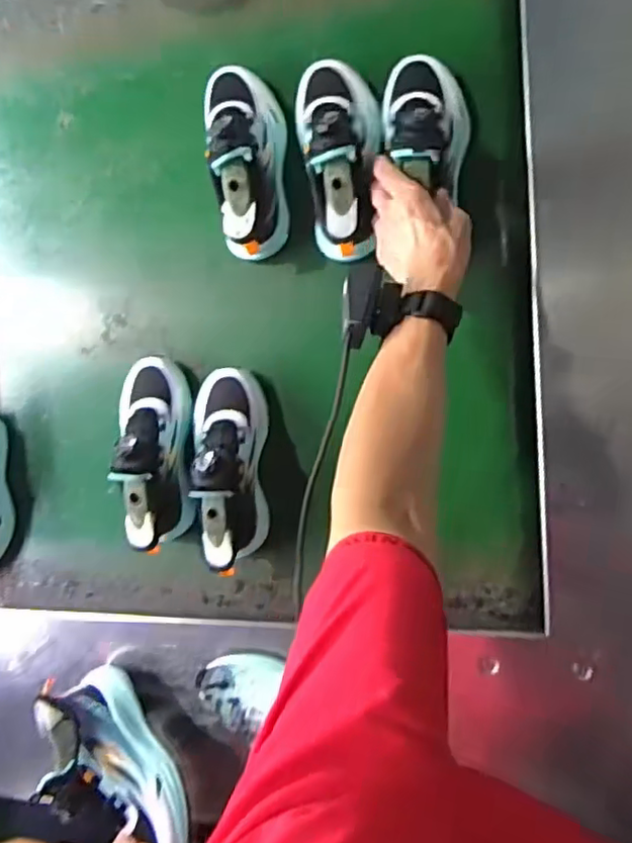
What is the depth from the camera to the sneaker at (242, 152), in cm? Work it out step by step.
Opposite edges: (244, 68), (249, 261)
Actual size across the line of sight ≈ 21.1 cm
Size in the image = √((249 - 244)² + (261 - 68)²) = 193 px
Focal length ≈ 630 px
Depth = focal length · actual size / size in the image = 630 · 21.1 / 193 = 68.9 cm
